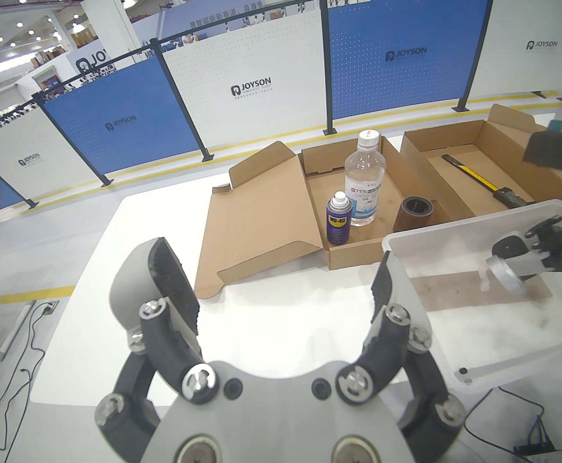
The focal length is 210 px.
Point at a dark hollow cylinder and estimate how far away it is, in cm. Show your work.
Location: (414, 214)
Edge pixels: (398, 211), (428, 221)
Size in the image = √((428 − 398)² + (221 − 211)²) = 32 px
Physical size ≈ 5.1 cm
Distance from the camera = focal length × physical size / size in the image = 210 × 5.1 / 32 = 33.5 cm
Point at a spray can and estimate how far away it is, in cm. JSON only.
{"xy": [338, 219], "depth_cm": 36.5}
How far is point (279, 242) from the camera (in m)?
0.40
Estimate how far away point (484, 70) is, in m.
1.85
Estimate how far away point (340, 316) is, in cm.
33.9
